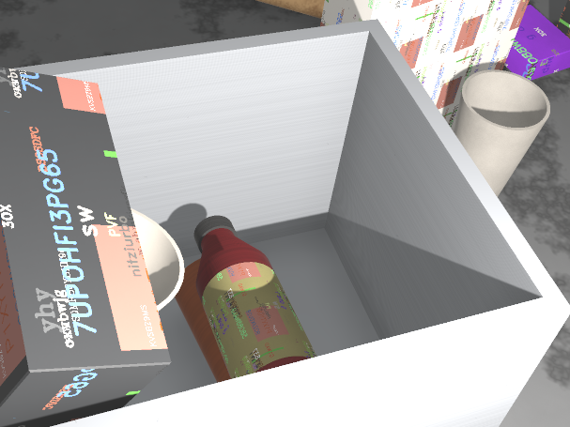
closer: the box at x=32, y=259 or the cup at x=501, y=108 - The box.
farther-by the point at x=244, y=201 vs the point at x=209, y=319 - 0.133 meters.
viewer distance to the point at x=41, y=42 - 0.899 meters.
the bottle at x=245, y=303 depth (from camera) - 0.550 meters.
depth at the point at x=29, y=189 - 0.406 meters.
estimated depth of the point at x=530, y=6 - 0.993 meters.
